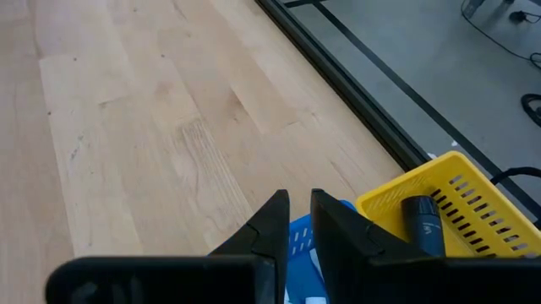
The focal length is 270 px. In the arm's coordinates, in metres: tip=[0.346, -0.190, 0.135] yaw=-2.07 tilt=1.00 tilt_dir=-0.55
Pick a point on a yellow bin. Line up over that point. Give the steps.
Yellow bin: at (461, 190)
Spot straight below the gripper: (271, 276)
Gap right in the image ≈ 0.157 m
Gap up in the image ≈ 0.062 m
Image right, in the arm's axes = (cos(yaw), sin(yaw)) = (cos(-2.07), sin(-2.07)) = (-0.479, -0.878)
Image up, in the arm's axes = (-sin(yaw), cos(yaw)) = (0.878, -0.479)
Move = gap right × image right + gap up × image up = 0.157 × (-0.479, -0.878) + 0.062 × (0.878, -0.479) = (-0.021, -0.168) m
Goal = tip + move = (0.346, -0.190) + (-0.021, -0.168) = (0.325, -0.358) m
Length of the move = √((-0.021)² + (-0.168)²) = 0.169 m
Lined up before moving (within 0.02 m)? 0.169 ≥ 0.02, so no
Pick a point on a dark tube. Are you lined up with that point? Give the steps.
Dark tube: at (420, 221)
Spot straight below the gripper: (271, 276)
Gap right in the image ≈ 0.118 m
Gap up in the image ≈ 0.037 m
Image right, in the arm's axes = (cos(yaw), sin(yaw)) = (cos(-2.07), sin(-2.07)) = (-0.479, -0.878)
Image up, in the arm's axes = (-sin(yaw), cos(yaw)) = (0.878, -0.479)
Move = gap right × image right + gap up × image up = 0.118 × (-0.479, -0.878) + 0.037 × (0.878, -0.479) = (-0.024, -0.121) m
Goal = tip + move = (0.346, -0.190) + (-0.024, -0.121) = (0.322, -0.311) m
Length of the move = √((-0.024)² + (-0.121)²) = 0.123 m
Lined up (within 0.02 m)? 0.123 ≥ 0.02, so no
